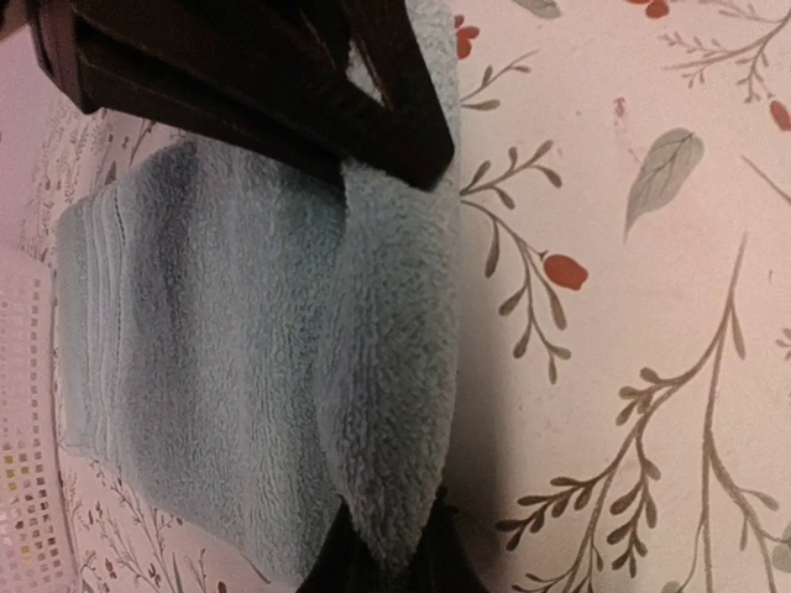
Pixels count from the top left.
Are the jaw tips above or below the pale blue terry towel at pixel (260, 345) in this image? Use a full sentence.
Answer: In the image, the jaw tips are below the pale blue terry towel at pixel (260, 345).
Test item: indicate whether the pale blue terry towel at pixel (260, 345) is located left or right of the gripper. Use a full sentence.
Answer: In this image, the pale blue terry towel at pixel (260, 345) sits on the gripper's left.
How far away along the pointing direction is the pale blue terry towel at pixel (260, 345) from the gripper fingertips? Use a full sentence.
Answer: The approach depth from the fingertips to the pale blue terry towel at pixel (260, 345) is about 4.3 cm.
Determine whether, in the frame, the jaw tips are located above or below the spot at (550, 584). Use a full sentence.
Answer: In the frame, the jaw tips are above the spot at (550, 584).
